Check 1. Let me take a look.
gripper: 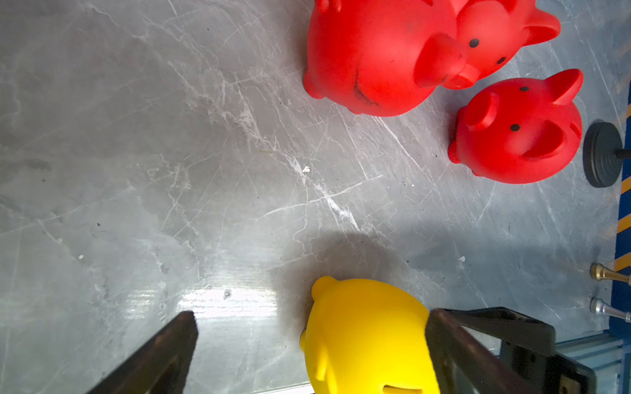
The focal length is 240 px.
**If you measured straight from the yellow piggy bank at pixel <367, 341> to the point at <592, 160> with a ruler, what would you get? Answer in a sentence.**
The Euclidean distance from the yellow piggy bank at pixel <367, 341> to the point at <592, 160> measures 556 millimetres.

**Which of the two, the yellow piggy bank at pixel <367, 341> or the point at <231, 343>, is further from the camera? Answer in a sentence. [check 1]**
Comparing the yellow piggy bank at pixel <367, 341> with the point at <231, 343>, the object at greater depth is the point at <231, 343>.

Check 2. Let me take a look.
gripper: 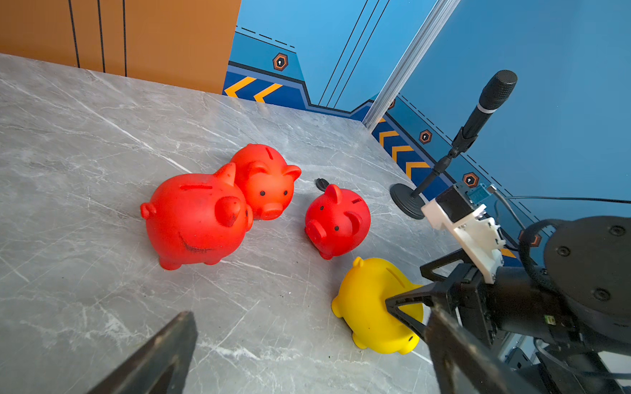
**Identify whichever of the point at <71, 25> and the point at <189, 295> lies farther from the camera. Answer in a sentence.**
Given the point at <71, 25> and the point at <189, 295>, the farther one from the lens is the point at <71, 25>.

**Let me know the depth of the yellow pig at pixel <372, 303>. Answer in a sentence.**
The yellow pig at pixel <372, 303> is at a depth of 309 millimetres.

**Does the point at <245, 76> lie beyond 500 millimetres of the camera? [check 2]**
yes

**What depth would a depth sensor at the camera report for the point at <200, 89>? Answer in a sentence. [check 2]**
The range from the camera to the point at <200, 89> is 593 millimetres.

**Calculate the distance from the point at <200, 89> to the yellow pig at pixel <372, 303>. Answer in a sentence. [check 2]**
From the point at <200, 89> to the yellow pig at pixel <372, 303> it is 595 millimetres.

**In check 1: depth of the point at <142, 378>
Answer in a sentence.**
The z-distance from the camera to the point at <142, 378> is 65 millimetres.

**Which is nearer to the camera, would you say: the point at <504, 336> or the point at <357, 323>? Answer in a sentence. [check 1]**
Of the point at <504, 336> and the point at <357, 323>, the lower depth value goes to the point at <357, 323>.

